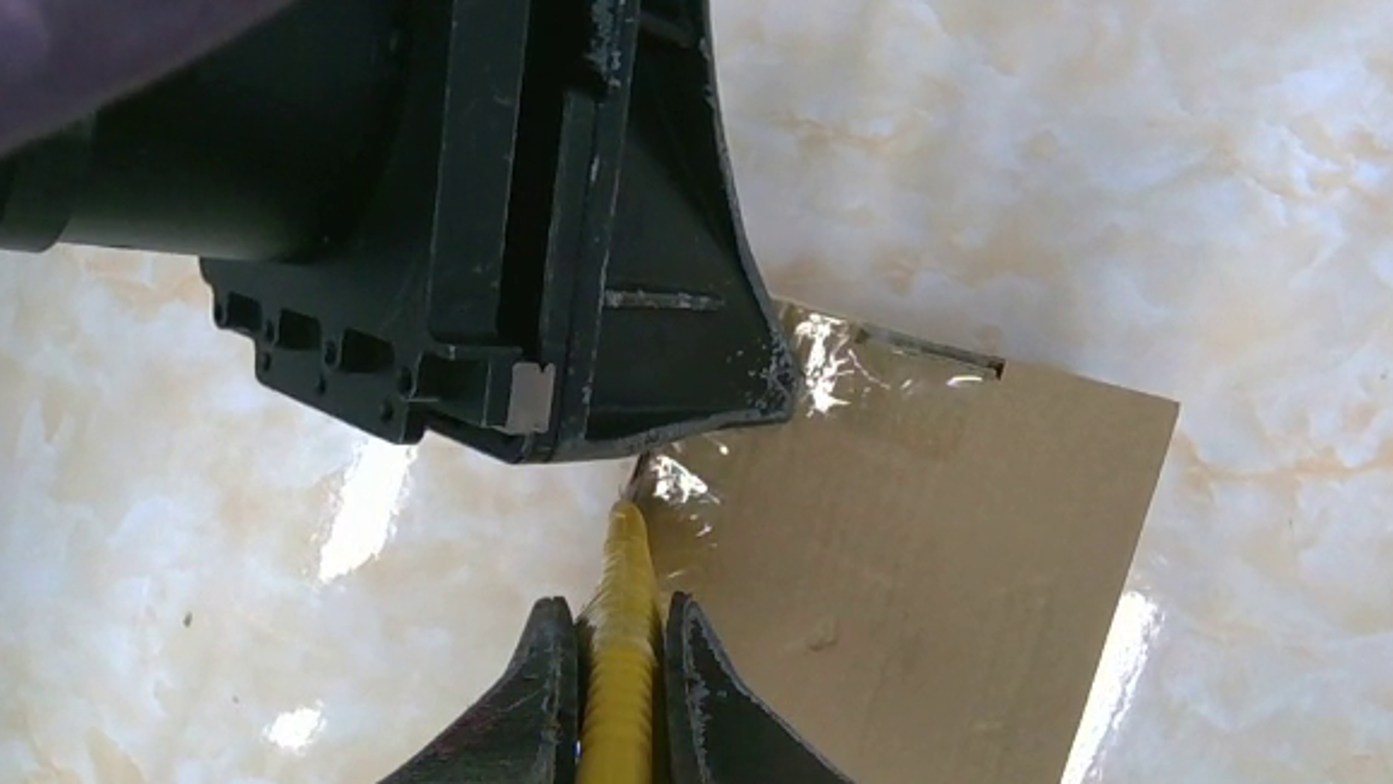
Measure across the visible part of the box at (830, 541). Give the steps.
Physical size ~ 10.4 cm
Endpoints: (638, 480), (1107, 630)
Apparent size = sqrt((1107 - 638)**2 + (630 - 480)**2) = 492 px
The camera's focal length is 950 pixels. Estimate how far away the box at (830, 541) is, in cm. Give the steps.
Depth = focal length * physical size / apparent size = 950 * 10.4 / 492 = 20.1 cm
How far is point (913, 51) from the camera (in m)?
0.252
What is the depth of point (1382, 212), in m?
0.232
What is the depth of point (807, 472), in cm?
20.4
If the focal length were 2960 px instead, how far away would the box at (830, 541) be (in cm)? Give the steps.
Depth = focal length * physical size / apparent size = 2960 * 10.4 / 492 = 62.6 cm
